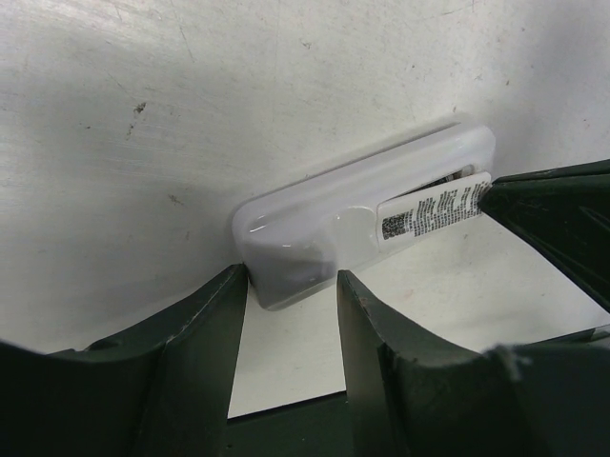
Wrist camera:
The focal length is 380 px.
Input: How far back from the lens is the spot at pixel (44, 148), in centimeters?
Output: 10.5 centimeters
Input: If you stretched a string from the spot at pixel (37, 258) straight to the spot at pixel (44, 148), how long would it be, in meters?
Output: 0.035 meters
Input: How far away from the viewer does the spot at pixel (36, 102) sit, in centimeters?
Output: 10.0 centimeters
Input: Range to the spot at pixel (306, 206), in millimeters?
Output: 142 millimeters
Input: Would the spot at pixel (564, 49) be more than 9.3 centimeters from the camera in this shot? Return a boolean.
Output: True
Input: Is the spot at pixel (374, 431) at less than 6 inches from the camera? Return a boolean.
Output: True
